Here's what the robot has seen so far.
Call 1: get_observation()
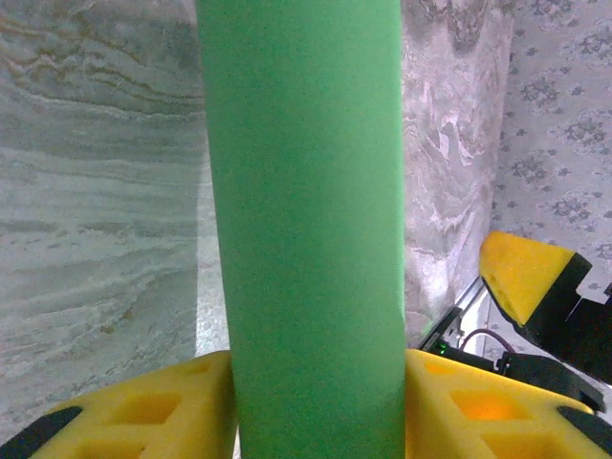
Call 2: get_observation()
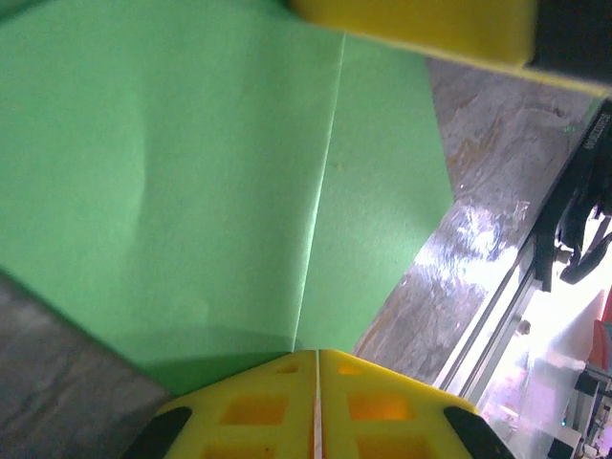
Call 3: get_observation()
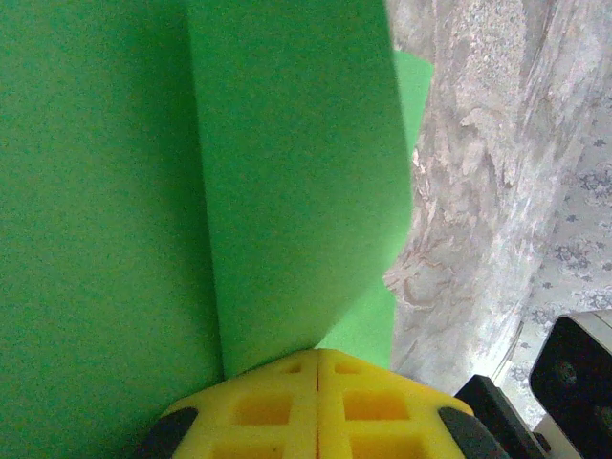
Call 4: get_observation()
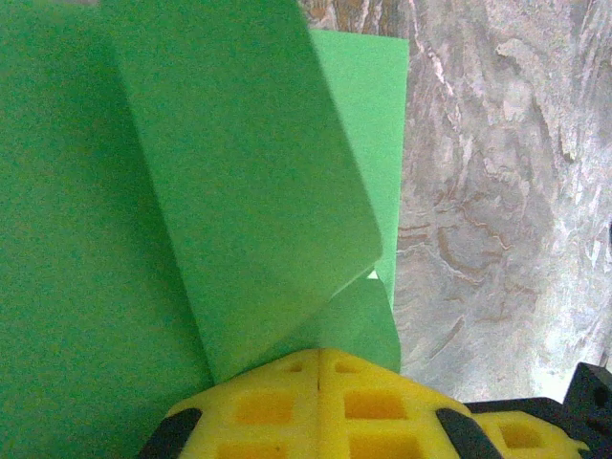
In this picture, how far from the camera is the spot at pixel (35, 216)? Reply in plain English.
Depth: 4.8 cm.
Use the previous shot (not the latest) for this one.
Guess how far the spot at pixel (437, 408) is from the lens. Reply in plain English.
Roughly 6.3 cm.
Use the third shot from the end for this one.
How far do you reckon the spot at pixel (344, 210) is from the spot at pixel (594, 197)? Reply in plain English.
It's about 25.0 cm.
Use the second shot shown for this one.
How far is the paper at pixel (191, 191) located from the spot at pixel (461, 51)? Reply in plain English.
About 4.5 cm apart.
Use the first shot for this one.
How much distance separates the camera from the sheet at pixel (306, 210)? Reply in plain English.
Somewhere near 5.9 cm.
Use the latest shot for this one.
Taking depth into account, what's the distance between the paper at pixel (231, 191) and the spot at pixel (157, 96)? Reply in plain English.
They're about 1.9 cm apart.
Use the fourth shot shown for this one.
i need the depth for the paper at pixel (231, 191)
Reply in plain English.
It's about 6.5 cm away.
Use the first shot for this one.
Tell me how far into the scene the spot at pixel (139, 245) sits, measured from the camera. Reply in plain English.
13.1 cm or so.
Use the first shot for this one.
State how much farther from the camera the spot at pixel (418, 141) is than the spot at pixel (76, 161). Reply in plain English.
The gap is 19.6 cm.
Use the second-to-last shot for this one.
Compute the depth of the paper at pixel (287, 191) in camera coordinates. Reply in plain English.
The depth is 7.0 cm.
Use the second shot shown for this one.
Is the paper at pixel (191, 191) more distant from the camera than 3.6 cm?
Yes.
